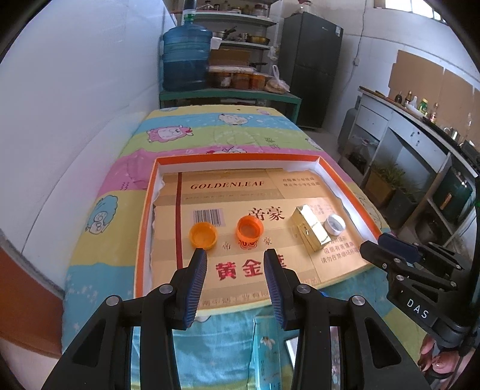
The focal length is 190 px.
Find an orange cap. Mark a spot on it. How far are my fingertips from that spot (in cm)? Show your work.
Where the fingertips would meet: pixel (236, 254), depth ~ 13.1 cm
Orange cap: pixel (249, 226), depth ~ 21.9 cm
Ahead = object depth - fingertip depth = 21.9 - 13.1 = 8.8 cm
Right of the fingertips ~ 1.5 cm
Down from the fingertips ~ -1.0 cm
Distance = sqrt(ahead**2 + right**2 + down**2) = sqrt(8.8**2 + 1.5**2 + (-1.0)**2) = 9.0 cm
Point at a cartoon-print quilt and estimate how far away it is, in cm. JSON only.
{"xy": [214, 352], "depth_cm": 12.4}
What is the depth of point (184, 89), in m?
0.812
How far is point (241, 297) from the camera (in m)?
0.165
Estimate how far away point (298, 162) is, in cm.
32.8
